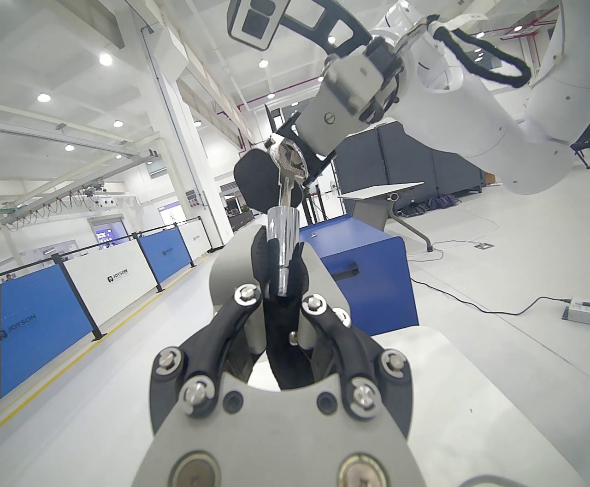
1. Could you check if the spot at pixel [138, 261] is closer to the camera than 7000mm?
Yes.
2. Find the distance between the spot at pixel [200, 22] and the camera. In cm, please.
403.3cm.
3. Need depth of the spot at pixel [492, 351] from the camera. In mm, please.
1022mm.
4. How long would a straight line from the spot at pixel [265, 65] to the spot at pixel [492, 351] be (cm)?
709.1cm.
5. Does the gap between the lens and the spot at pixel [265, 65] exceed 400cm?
Yes.
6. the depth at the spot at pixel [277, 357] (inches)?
4.2in.
